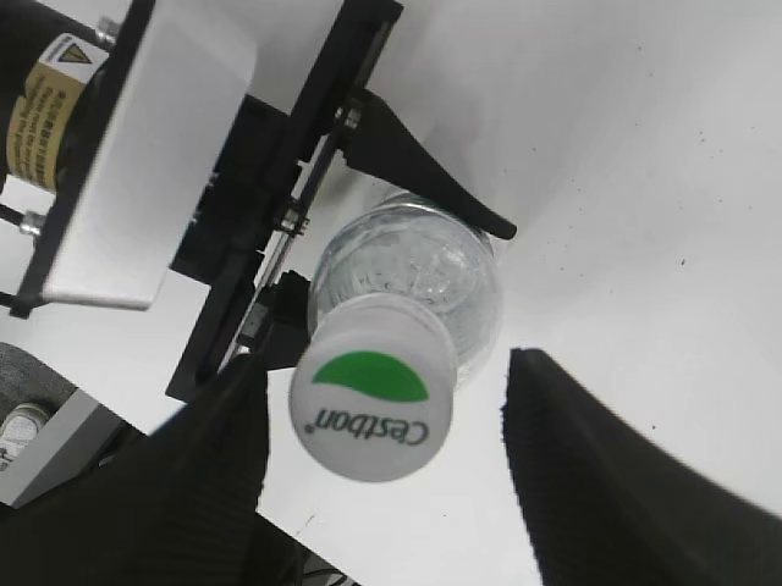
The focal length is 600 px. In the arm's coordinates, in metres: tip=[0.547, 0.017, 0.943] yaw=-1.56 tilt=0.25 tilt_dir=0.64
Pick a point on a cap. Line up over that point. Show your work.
Cap: at (373, 390)
Where the gripper would land: (388, 395)
Offset right in the image ≈ -0.001 m
Offset up in the image ≈ 0.006 m
Image right, in the arm's axes = (cos(yaw), sin(yaw)) = (cos(-1.56), sin(-1.56)) = (0.011, -1.000)
Image up, in the arm's axes = (-sin(yaw), cos(yaw)) = (1.000, 0.011)
Move = offset right × image right + offset up × image up = -0.001 × (0.011, -1.000) + 0.006 × (1.000, 0.011) = (0.006, 0.001) m
Goal = tip + move = (0.547, 0.017) + (0.006, 0.001) = (0.553, 0.018) m
Length of the move = √(0.006² + 0.001²) = 0.006 m
Lined up before moving (within 0.02 m)? 0.006 < 0.02, so yes
